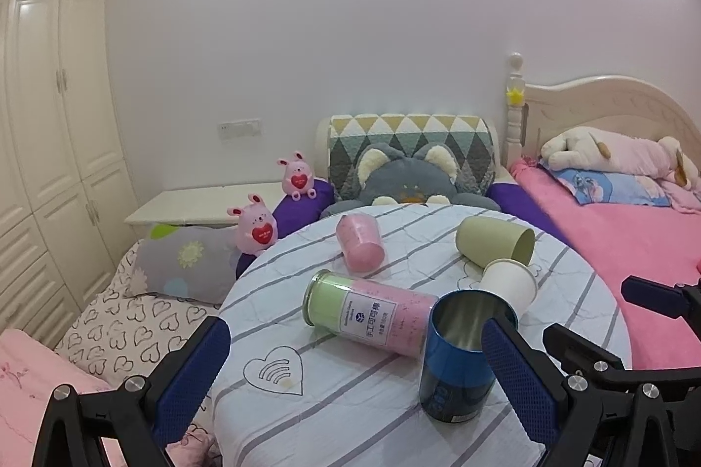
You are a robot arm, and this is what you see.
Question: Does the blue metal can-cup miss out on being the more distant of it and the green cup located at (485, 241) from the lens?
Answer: yes

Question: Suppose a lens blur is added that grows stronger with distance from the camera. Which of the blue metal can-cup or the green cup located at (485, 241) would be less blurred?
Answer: the blue metal can-cup

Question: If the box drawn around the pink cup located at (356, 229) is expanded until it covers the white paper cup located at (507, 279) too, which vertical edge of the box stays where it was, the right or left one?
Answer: left

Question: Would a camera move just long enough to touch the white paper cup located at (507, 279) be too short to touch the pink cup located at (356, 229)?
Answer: yes

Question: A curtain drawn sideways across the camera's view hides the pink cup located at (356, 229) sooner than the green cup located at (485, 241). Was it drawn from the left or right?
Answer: left

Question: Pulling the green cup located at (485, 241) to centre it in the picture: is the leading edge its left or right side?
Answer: left

